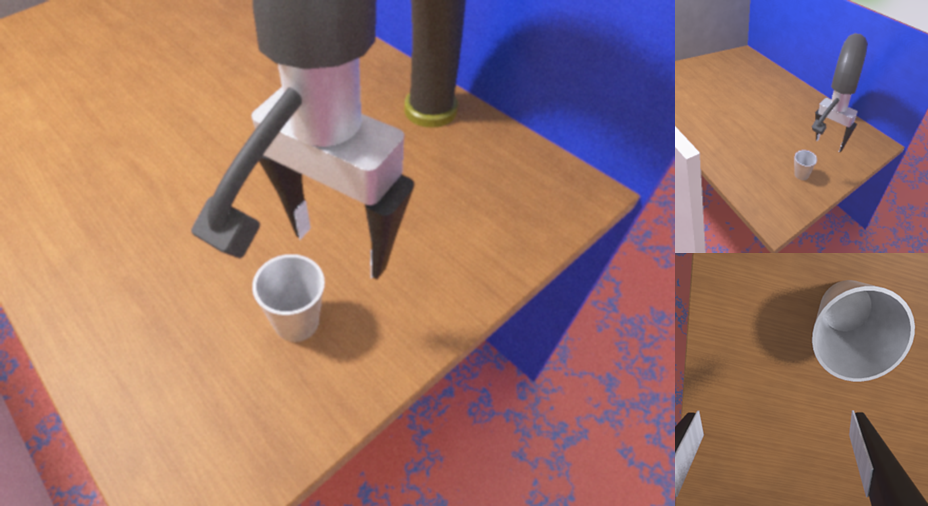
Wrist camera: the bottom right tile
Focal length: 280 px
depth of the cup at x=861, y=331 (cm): 30.8
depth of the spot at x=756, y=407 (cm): 37.4
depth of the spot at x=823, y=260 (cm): 28.5
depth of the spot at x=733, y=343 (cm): 32.8
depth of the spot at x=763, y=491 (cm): 45.7
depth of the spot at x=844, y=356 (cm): 27.7
